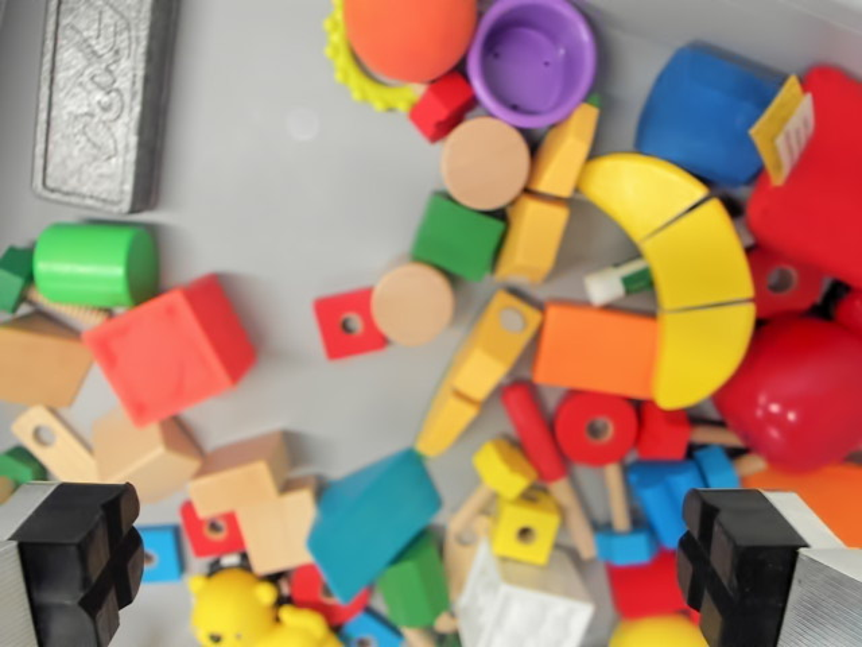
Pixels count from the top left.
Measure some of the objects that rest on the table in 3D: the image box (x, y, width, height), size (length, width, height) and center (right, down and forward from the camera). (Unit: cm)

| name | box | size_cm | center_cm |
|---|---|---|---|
| red cube block | [82, 275, 174, 151] | [5.8, 5.5, 5.2] | [-13.3, 1.1, 36.6] |

